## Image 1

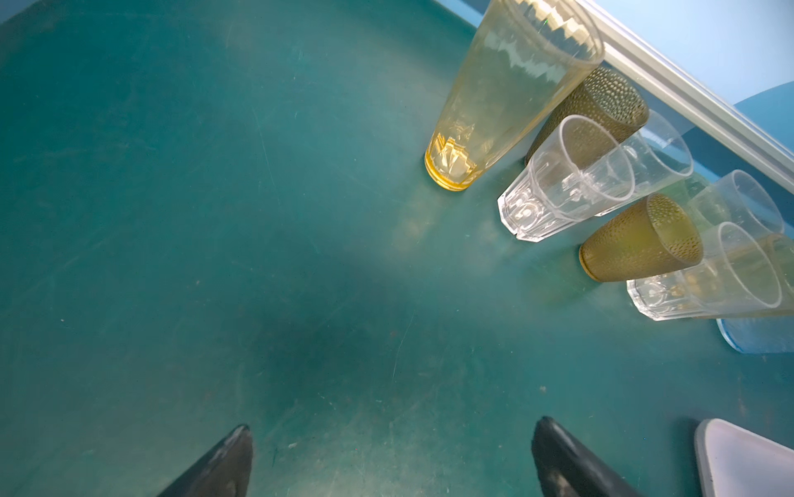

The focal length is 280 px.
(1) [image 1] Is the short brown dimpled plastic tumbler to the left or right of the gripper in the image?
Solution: Right
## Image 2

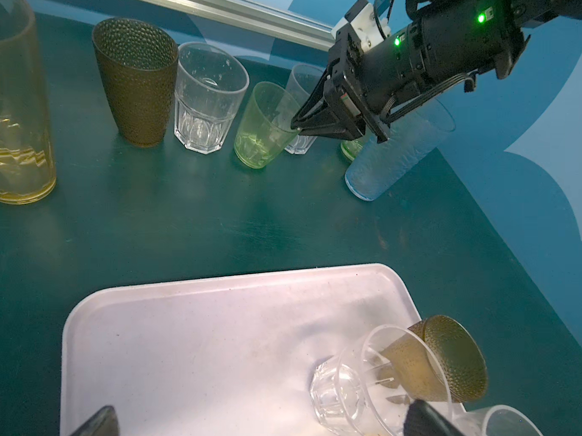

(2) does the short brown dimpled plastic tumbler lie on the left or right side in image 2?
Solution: Left
